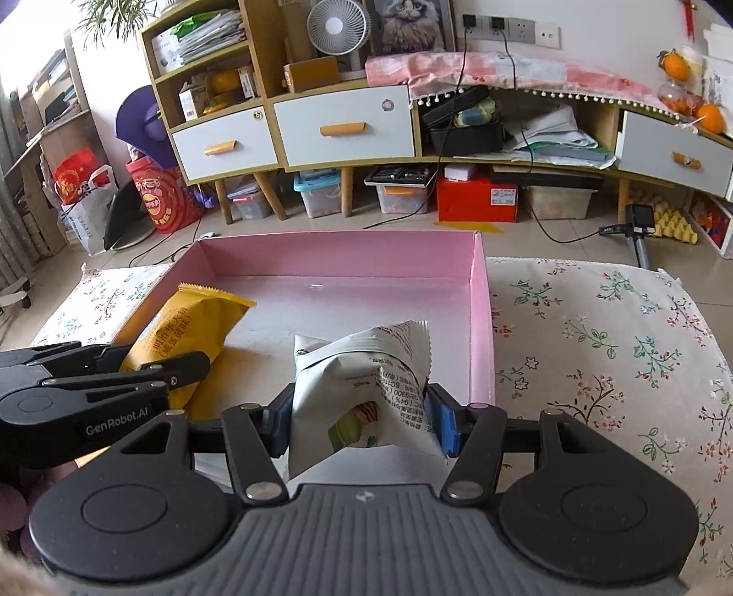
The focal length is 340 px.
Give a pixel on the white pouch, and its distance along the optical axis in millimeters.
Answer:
[367,390], 115 millimeters

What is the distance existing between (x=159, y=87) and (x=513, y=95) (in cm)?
105.0

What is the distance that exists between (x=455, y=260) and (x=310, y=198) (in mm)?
863

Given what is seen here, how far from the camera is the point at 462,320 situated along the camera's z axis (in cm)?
23.2

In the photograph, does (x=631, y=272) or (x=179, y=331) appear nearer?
(x=179, y=331)

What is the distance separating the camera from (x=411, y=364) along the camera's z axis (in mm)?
121

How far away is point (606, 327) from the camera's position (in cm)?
20.6

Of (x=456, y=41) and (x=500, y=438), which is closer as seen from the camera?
(x=500, y=438)

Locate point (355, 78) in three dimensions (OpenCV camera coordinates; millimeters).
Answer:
(-22, -629, 766)

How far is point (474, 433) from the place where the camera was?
77 mm

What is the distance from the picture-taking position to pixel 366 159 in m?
0.855

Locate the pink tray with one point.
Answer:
[480, 321]

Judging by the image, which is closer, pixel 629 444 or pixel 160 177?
pixel 629 444

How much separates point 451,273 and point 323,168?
2.701 feet

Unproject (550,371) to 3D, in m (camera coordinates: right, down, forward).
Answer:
(0.119, 0.038, 0.191)

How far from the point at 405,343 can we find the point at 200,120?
3.458 ft

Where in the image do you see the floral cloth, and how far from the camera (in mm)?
(596, 349), 195 mm

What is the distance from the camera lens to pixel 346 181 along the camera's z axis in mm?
944

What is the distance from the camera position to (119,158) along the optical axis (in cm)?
124.7

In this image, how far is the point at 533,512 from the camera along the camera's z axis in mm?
46
